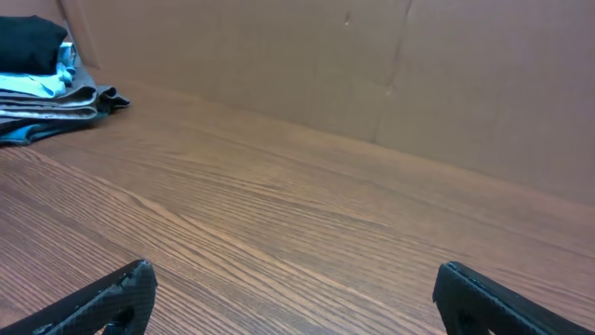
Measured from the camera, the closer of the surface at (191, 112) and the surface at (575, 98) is the surface at (575, 98).
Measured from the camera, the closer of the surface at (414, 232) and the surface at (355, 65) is the surface at (414, 232).
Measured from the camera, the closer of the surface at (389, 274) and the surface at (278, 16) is the surface at (389, 274).
